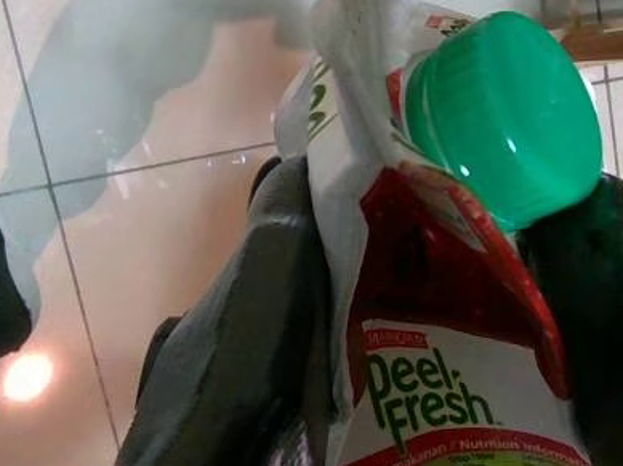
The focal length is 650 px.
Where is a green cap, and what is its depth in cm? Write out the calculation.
Position in the image: (498, 104)
Endpoints: (456, 36), (554, 210)
Size in pixels = √((554 - 456)² + (210 - 36)²) = 200 px
True size ≈ 2.3 cm
Depth = focal length × true size / size in pixels = 650 × 2.3 / 200 = 7.5 cm
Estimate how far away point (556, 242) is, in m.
0.077
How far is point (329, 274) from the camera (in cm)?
7.7
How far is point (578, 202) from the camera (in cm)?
7.5
